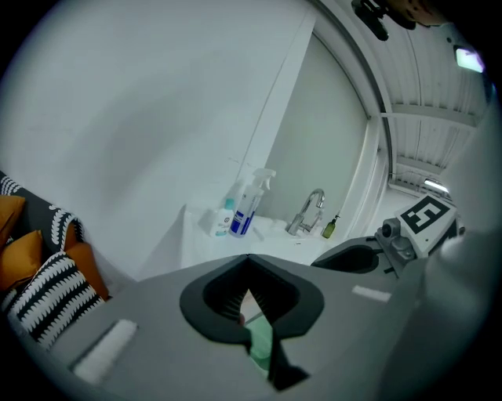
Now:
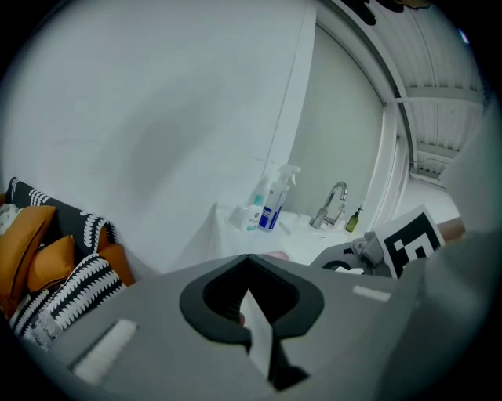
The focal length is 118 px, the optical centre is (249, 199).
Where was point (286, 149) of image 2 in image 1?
[264, 153]
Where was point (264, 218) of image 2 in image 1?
[236, 223]
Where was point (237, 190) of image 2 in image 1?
[209, 192]
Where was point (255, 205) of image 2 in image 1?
[225, 209]
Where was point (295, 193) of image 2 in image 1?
[271, 198]
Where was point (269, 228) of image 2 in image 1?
[241, 233]
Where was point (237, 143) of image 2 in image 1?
[212, 142]
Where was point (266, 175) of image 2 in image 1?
[241, 177]
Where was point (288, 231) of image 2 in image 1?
[261, 237]
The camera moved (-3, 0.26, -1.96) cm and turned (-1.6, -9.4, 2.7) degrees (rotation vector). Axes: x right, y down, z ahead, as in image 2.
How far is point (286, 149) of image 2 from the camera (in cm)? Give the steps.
Same point in image 1: (264, 153)
Lens distortion: small
With the camera's turn undone = (264, 153) rotated by (1.6, 9.4, -2.7) degrees = (282, 146)
Parallax in x = 282 - 286 = -4 px, too small to triangulate
Depth: about 45.2 cm
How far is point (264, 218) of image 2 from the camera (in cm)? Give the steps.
Same point in image 1: (236, 223)
Lens distortion: small
With the camera's turn undone = (236, 223) rotated by (1.6, 9.4, -2.7) degrees = (256, 220)
Parallax in x = 256 - 264 = -8 px, too small to triangulate
Depth: about 41.2 cm
